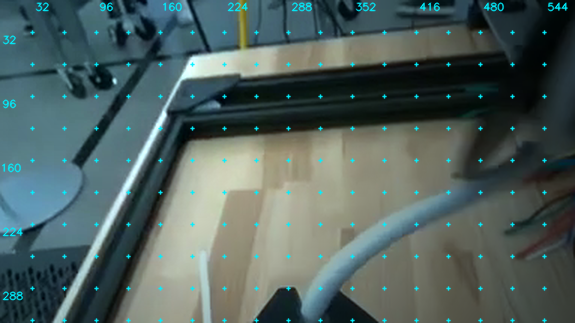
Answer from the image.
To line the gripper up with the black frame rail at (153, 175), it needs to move 10 centimeters to the left.
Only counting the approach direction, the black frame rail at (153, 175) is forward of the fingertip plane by 27 centimeters.
